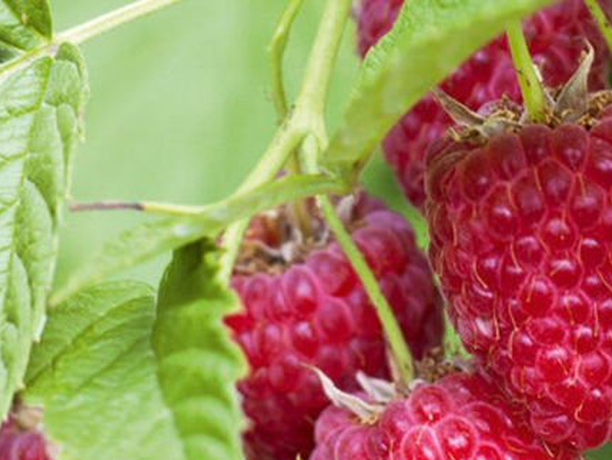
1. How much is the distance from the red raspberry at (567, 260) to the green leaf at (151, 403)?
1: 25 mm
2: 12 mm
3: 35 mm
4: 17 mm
3
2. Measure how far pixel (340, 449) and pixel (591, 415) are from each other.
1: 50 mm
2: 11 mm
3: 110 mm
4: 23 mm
4
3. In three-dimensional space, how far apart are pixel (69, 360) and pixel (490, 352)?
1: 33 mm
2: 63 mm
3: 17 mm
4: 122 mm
1
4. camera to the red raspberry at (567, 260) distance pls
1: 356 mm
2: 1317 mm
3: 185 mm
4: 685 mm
3
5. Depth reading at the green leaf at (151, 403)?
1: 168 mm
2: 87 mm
1
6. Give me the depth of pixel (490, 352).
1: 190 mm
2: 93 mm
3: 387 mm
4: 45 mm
1
